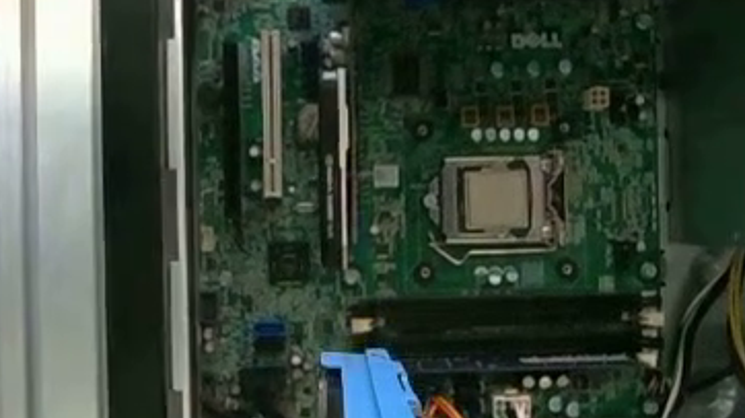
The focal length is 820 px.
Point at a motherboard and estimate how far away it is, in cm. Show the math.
Location: (429, 178)
Endpoints: (197, 191), (658, 195)
Size in the image = √((658 - 197)² + (195 - 191)²) = 461 px
Physical size ≈ 24.3 cm
Distance from the camera = focal length · physical size / size in the image = 820 · 24.3 / 461 = 43.2 cm
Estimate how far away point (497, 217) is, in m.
0.424
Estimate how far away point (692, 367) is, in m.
0.438
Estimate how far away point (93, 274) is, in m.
0.448
